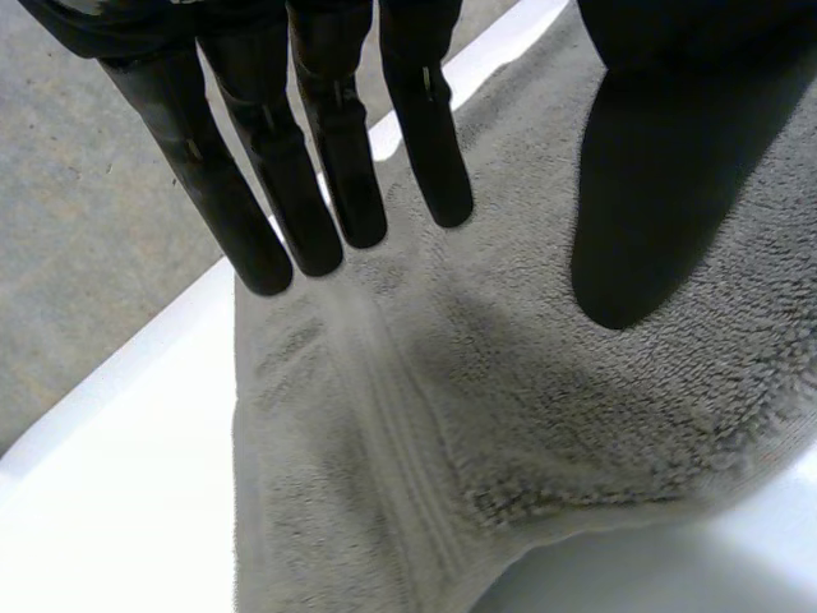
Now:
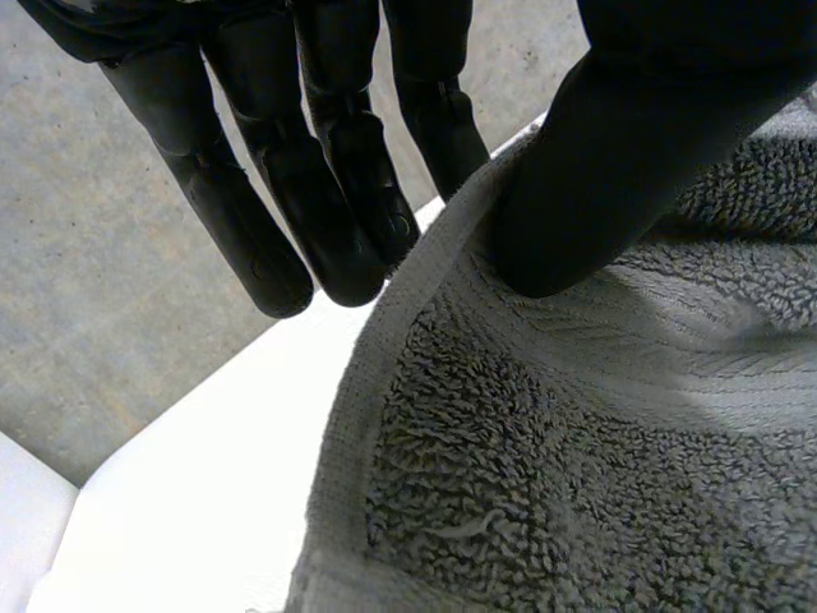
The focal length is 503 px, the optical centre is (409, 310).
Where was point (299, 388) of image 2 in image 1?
[212, 341]
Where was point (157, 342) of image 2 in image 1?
[66, 310]
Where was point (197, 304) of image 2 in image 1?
[105, 268]
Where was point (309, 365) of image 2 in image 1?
[223, 319]
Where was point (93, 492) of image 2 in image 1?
[8, 466]
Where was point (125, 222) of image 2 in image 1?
[13, 184]
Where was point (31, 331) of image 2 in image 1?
out of view
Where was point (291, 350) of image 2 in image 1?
[207, 307]
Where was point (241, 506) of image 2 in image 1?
[151, 455]
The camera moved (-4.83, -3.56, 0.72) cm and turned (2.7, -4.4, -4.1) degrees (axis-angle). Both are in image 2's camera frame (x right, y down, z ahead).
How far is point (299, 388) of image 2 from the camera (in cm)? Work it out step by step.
Same point in image 1: (212, 341)
Lens distortion: small
Corrected for the turn = (212, 341) rotated by (-2.7, 4.4, 4.1) degrees = (252, 351)
Disparity in x = 252 − 299 = -47 px
Pixels from centre = 252 − 409 = -157 px
Depth = (focal length × move right − pixels from centre × move ahead) ÷ disparity = (503 × (-4.83) − (-157) × 0.72) ÷ (-47) = (-2429.49 − (-113.04)) ÷ (-47) = -2316.45 ÷ (-47) = 49.3 cm
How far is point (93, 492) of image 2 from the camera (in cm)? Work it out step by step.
Same point in image 1: (8, 466)
Lens distortion: small
Corrected for the turn = (8, 466) rotated by (-2.7, 4.4, 4.1) degrees = (52, 456)
Disparity in x = 52 − 93 = -41 px
Pixels from centre = 52 − 409 = -357 px
Depth = (focal length × move right − pixels from centre × move ahead) ÷ disparity = (503 × (-4.83) − (-357) × 0.72) ÷ (-41) = (-2429.49 − (-257.04)) ÷ (-41) = -2172.45 ÷ (-41) = 53.0 cm
